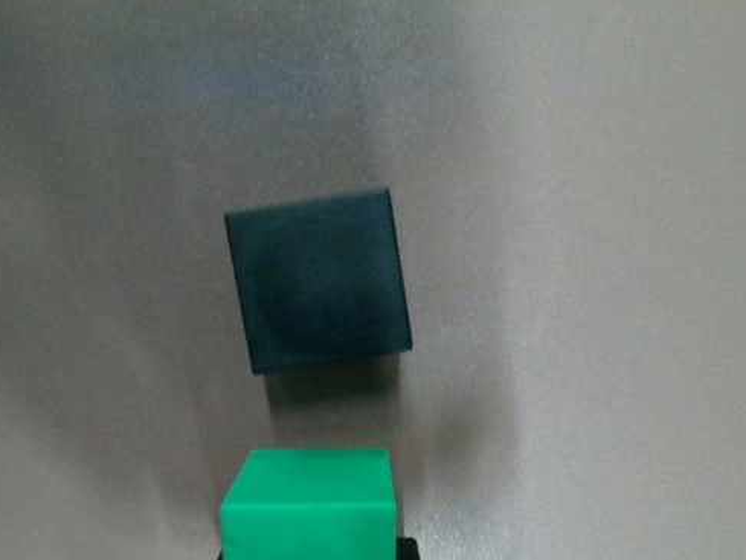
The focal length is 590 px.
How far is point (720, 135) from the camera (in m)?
0.155
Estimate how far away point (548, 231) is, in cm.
15.8
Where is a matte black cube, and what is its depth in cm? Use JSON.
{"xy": [316, 261], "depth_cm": 12.8}
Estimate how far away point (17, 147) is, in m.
0.154
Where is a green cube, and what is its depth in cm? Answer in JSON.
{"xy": [305, 513], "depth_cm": 11.7}
